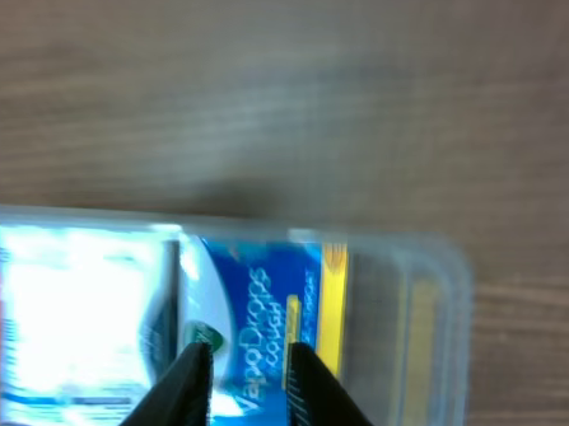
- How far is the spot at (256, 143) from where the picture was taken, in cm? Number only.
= 22.6
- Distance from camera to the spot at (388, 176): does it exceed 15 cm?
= yep
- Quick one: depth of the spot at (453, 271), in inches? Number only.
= 9.6
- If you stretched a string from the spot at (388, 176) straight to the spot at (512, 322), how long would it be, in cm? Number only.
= 11.1
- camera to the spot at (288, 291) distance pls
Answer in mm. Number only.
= 199
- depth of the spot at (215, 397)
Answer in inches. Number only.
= 7.8
